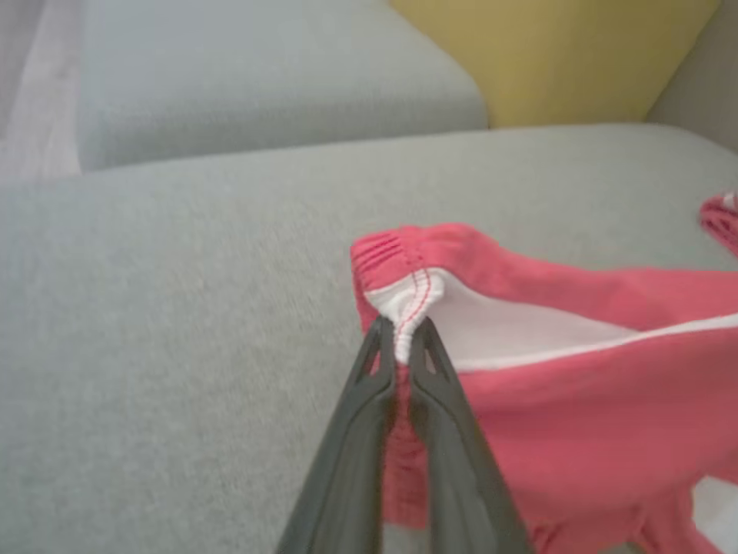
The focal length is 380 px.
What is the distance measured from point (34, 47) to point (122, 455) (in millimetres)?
1688

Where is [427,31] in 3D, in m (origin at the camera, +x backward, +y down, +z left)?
(-0.747, -0.484, -0.115)

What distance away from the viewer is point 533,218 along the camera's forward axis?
289mm

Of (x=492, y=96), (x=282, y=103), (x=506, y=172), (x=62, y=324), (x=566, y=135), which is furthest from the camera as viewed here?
(x=492, y=96)

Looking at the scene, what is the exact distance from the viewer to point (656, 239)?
11.45 inches

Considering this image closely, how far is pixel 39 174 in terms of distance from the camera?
848mm

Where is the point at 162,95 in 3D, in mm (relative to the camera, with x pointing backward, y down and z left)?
(-435, -200, 227)

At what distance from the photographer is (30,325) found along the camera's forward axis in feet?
0.645

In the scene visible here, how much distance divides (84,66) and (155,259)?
41.8 centimetres

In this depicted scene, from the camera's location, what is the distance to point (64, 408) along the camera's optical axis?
0.169 m

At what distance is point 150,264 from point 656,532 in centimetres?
29.4

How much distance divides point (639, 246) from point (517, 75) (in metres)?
0.417

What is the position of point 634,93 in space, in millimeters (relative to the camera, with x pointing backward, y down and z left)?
(-593, -308, -443)

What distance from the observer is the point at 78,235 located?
9.59 inches

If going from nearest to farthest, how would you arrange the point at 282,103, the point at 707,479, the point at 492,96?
the point at 707,479
the point at 282,103
the point at 492,96

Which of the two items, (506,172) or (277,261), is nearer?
(277,261)

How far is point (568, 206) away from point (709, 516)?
233 millimetres

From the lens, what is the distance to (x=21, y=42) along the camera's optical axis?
1280 mm

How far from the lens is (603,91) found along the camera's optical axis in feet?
1.855

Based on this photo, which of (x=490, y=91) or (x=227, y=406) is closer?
(x=227, y=406)

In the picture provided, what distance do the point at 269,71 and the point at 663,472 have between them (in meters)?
0.537

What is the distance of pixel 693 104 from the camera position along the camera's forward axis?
609 mm
